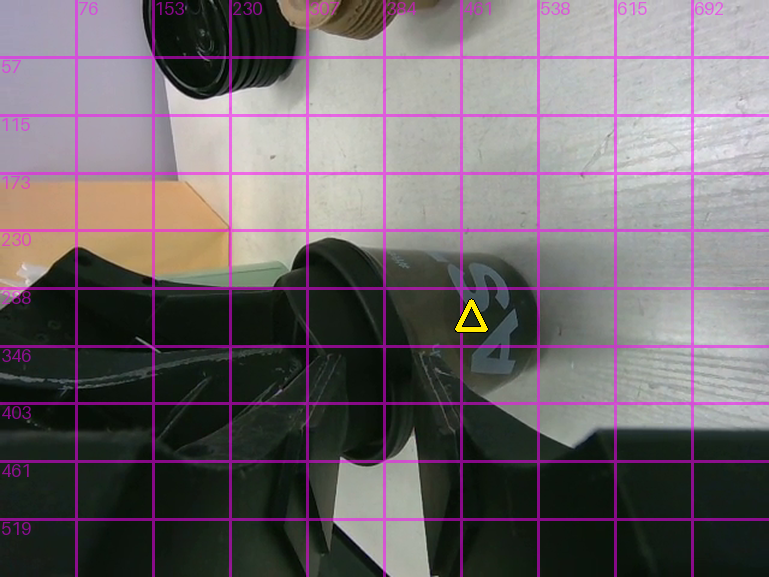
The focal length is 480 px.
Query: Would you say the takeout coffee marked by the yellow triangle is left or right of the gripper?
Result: right
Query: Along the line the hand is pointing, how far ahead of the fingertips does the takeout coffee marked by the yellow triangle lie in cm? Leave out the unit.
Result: 2.6
